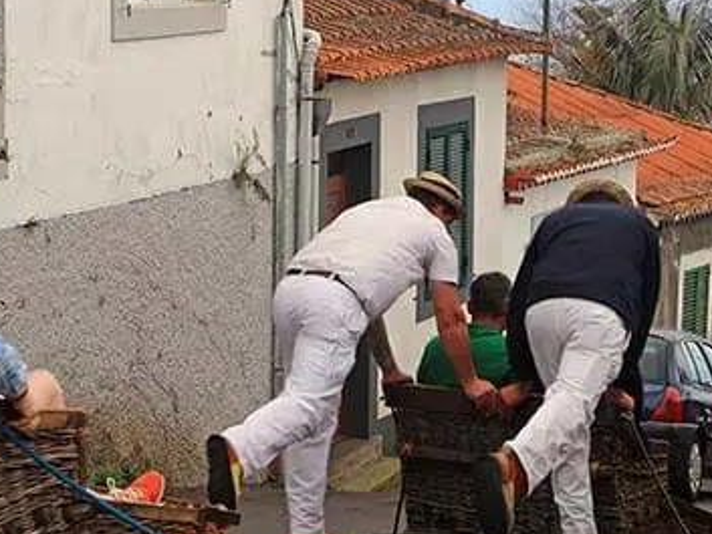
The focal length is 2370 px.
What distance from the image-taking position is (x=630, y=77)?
49.7 meters

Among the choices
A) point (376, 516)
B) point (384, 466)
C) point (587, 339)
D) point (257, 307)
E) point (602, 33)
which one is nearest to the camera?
point (587, 339)

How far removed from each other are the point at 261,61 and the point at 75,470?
10.5m

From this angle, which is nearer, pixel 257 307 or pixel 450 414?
pixel 450 414

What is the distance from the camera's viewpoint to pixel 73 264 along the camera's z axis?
14.9 meters

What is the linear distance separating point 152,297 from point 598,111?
19.5 metres

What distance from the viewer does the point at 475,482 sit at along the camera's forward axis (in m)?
9.71

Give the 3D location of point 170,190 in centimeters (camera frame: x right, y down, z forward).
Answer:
(-126, -52, 1613)

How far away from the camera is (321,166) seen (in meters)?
19.3

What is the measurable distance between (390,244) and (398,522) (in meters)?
1.44

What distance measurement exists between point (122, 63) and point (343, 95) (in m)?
5.74

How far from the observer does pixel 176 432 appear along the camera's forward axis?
54.1 feet

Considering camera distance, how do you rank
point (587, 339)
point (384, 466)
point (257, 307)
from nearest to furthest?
1. point (587, 339)
2. point (257, 307)
3. point (384, 466)

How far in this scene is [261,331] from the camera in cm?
1766

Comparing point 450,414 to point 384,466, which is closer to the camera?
point 450,414

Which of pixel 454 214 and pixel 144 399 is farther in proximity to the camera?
pixel 144 399

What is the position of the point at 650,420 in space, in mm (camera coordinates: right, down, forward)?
(2400, 1249, 19832)

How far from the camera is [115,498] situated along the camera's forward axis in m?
7.52

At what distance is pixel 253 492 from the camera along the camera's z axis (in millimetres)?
16225

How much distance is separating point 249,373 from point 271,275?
2.53 feet

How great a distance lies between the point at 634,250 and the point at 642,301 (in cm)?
22

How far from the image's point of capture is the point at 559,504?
33.1 feet

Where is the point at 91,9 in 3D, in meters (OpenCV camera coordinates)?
(-1.67, -1.63, 14.89)
